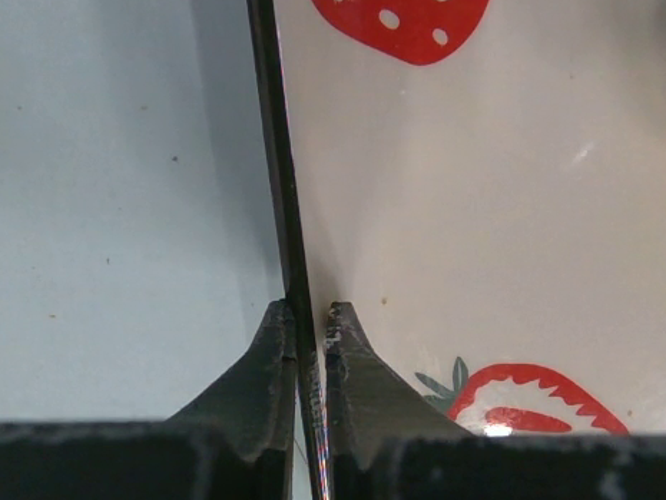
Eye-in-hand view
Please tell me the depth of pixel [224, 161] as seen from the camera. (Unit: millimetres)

146

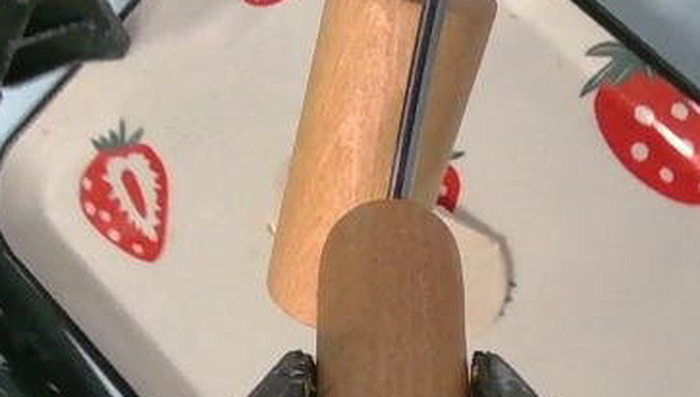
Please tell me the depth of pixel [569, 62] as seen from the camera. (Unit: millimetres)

359

